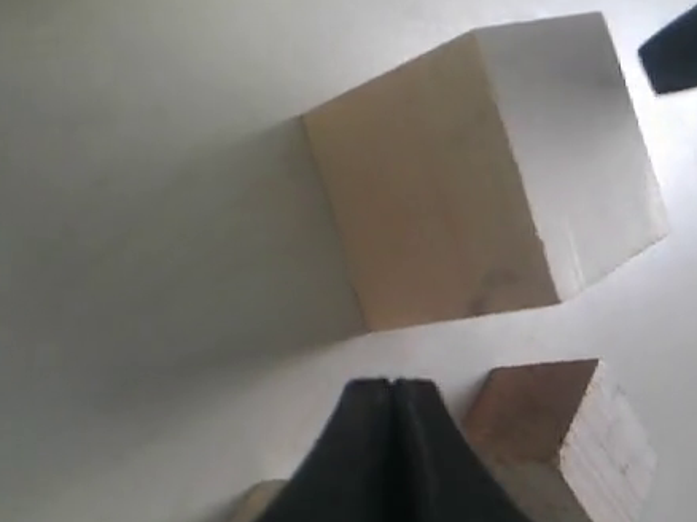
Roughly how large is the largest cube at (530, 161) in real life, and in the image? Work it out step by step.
Physical span ≈ 10.5 cm
Opposite edges: (337, 223), (638, 128)
Span in pixels = √((638 − 337)² + (223 − 128)²) = 316 px
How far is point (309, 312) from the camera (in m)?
0.26
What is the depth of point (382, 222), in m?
0.26
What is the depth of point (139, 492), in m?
0.21
